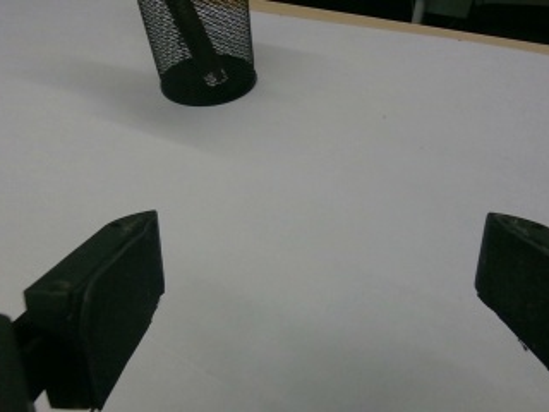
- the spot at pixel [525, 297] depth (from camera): 0.079 meters
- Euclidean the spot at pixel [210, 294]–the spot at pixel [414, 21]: 1.685 meters
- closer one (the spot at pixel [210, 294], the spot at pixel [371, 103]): The spot at pixel [210, 294]
